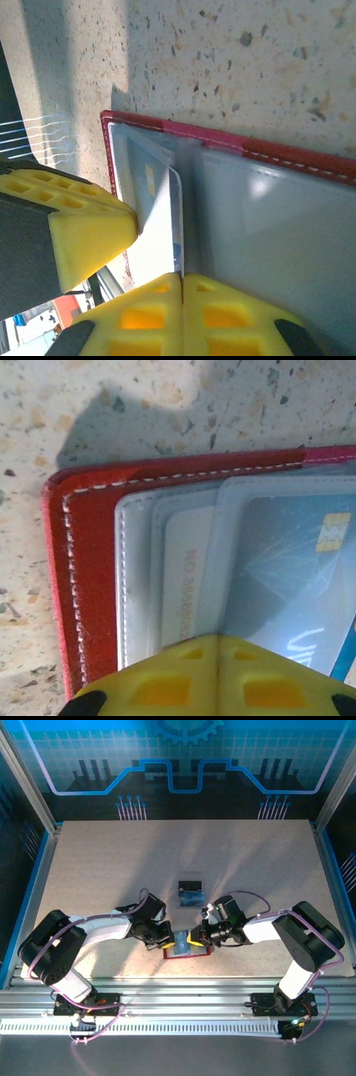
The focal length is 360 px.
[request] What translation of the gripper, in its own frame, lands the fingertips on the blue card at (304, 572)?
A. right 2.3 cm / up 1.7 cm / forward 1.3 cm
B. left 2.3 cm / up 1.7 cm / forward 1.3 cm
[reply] A.
